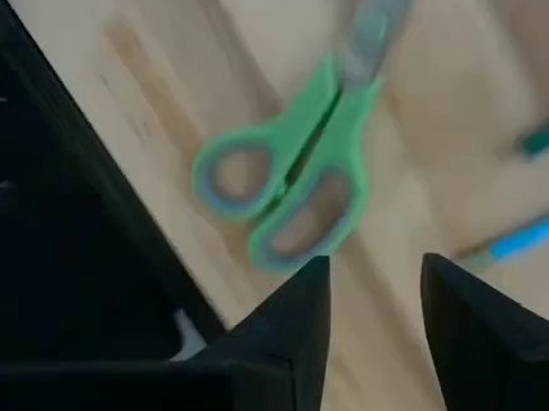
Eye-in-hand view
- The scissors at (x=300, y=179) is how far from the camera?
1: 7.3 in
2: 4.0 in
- 1
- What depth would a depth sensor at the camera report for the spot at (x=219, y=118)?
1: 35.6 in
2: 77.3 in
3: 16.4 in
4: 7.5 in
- 4
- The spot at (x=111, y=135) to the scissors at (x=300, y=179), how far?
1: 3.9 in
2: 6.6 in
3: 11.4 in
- 1
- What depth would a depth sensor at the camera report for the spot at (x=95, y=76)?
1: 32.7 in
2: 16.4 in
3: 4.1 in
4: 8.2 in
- 4
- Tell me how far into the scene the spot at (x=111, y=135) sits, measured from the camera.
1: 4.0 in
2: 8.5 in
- 2
